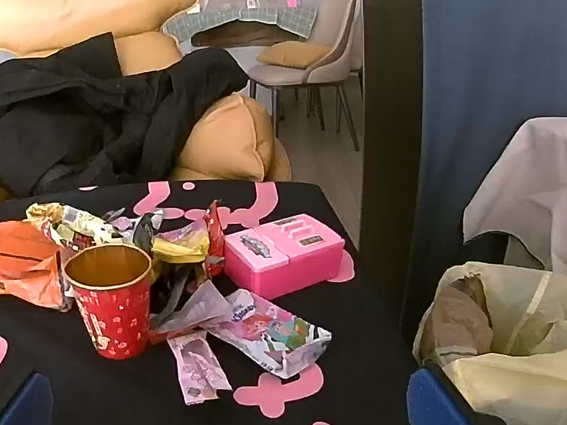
**Given the pink box at (278, 258) and the black garment at (63, 120), return the one farther from the camera.**
The black garment

**3cm wide hole, the red paper cup at (100, 291) pass or not
(Y/N)**
N

**Before I do anything, I need to know how wide the pink box at (278, 258) is. A rough figure will do.**
~8cm

**Could you estimate how far the red paper cup at (100, 291) is from the camera? A rough figure will do.**
~33cm

